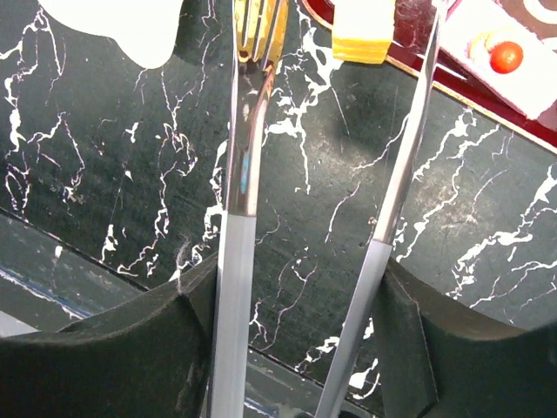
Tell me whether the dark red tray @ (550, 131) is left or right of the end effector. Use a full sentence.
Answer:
The dark red tray @ (550, 131) lies to the gripper's right.
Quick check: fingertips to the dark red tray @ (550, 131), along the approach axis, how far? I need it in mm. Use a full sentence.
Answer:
Counting only the direction the gripper points, the dark red tray @ (550, 131) is ahead of the jaw tips by 88 mm.
